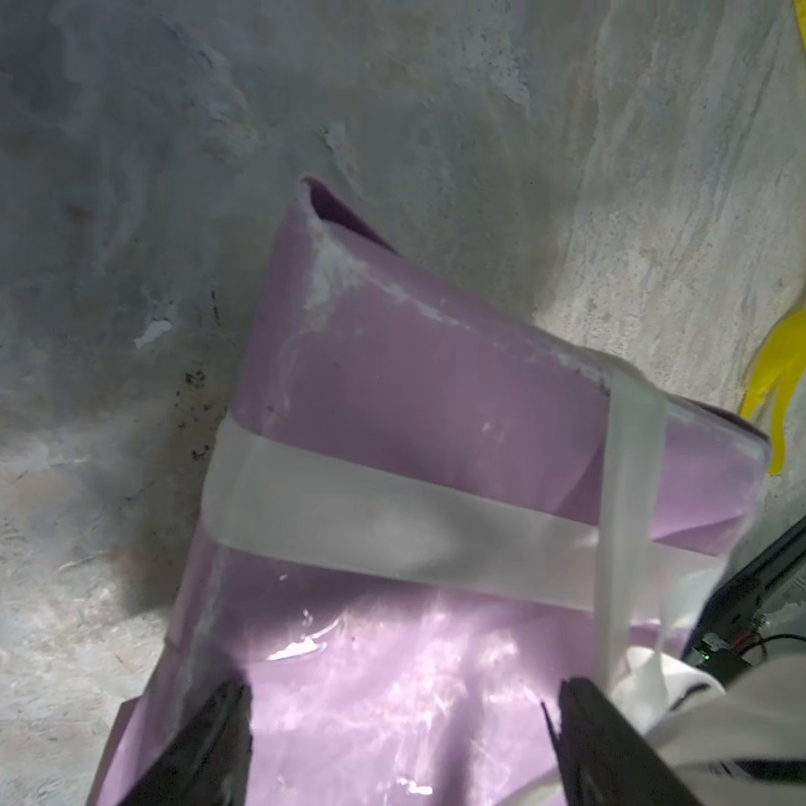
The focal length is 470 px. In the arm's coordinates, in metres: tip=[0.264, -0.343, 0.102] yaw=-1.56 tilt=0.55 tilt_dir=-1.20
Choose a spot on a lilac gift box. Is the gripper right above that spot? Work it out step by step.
Lilac gift box: pixel (404, 678)
Where the gripper would land: (375, 656)
Gap right in the picture ≈ 0.008 m
Gap up in the picture ≈ -0.009 m
Picture right, in the arm's axes = (cos(yaw), sin(yaw)) = (cos(-1.56), sin(-1.56)) = (0.011, -1.000)
Picture up, in the arm's axes = (-sin(yaw), cos(yaw)) = (1.000, 0.011)
Move = gap right * picture right + gap up * picture up = 0.008 * (0.011, -1.000) + (-0.009) * (1.000, 0.011) = (-0.009, -0.008) m
New position = tip + move = (0.264, -0.343) + (-0.009, -0.008) = (0.255, -0.351) m
Length of the move = sqrt((-0.009)^2 + (-0.008)^2) = 0.012 m
Lined up (within 0.02 m)? 0.012 < 0.02, so yes
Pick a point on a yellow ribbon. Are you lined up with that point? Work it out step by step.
Yellow ribbon: pixel (791, 342)
Where the gripper would land: (375, 656)
Gap right in the picture ≈ 0.365 m
Gap up in the picture ≈ 0.036 m
Picture right, in the arm's axes = (cos(yaw), sin(yaw)) = (cos(-1.56), sin(-1.56)) = (0.011, -1.000)
Picture up, in the arm's axes = (-sin(yaw), cos(yaw)) = (1.000, 0.011)
Move = gap right * picture right + gap up * picture up = 0.365 * (0.011, -1.000) + 0.036 * (1.000, 0.011) = (0.040, -0.365) m
New position = tip + move = (0.264, -0.343) + (0.040, -0.365) = (0.304, -0.708) m
Length of the move = sqrt(0.040^2 + (-0.365)^2) = 0.367 m
Lined up (within 0.02 m)? 0.367 >= 0.02, so no
